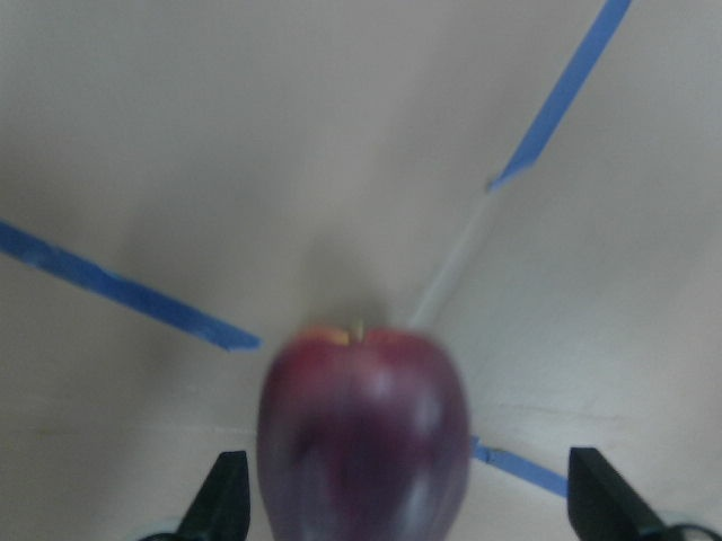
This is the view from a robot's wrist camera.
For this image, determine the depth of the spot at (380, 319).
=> Around 21.6 centimeters.
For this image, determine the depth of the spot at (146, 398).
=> Around 20.3 centimeters.
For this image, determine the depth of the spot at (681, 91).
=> Around 22.0 centimeters.
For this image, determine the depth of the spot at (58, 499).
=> Around 20.6 centimeters.
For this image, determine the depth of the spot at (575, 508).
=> Around 14.0 centimeters.
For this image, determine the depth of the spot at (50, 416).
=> Around 19.7 centimeters.
